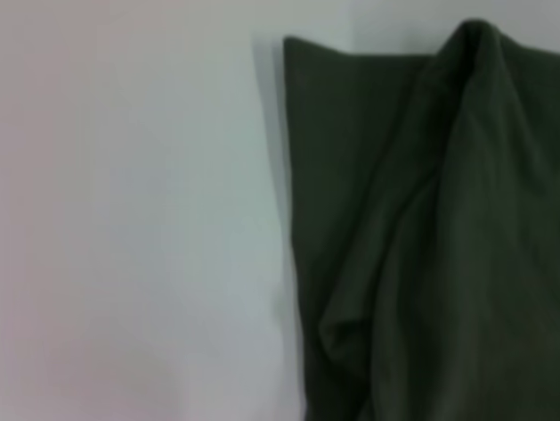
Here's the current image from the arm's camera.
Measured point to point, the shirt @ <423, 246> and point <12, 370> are eighteen centimetres apart.
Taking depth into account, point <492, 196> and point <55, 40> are twenty-two centimetres apart.
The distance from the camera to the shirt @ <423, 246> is twenty-four centimetres.
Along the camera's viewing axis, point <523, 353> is twenty-five centimetres out.
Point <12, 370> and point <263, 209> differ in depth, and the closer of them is point <12, 370>.
